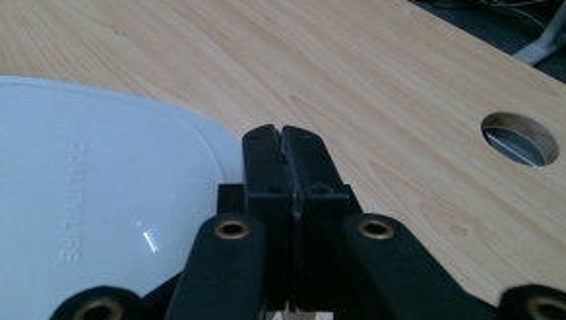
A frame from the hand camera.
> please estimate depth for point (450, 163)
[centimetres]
27.8 cm.
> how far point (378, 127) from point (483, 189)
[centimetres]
7.3 cm.
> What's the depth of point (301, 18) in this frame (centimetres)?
36.7 cm.
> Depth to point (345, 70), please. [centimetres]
32.8 cm.
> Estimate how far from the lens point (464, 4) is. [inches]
68.3 in.
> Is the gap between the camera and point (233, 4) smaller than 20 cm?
No.
